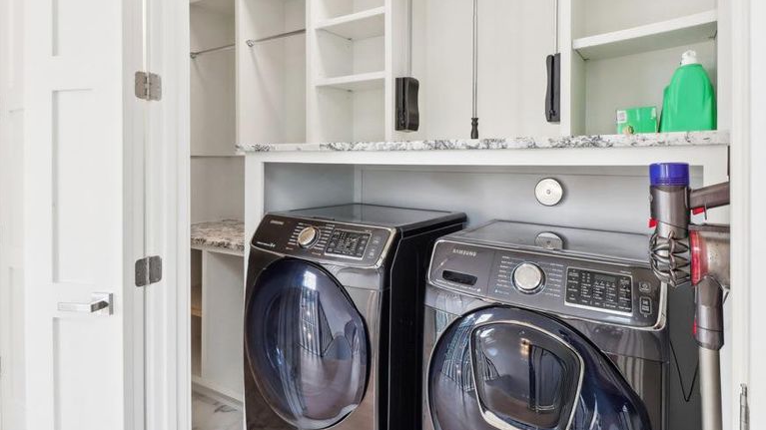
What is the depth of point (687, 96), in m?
1.302
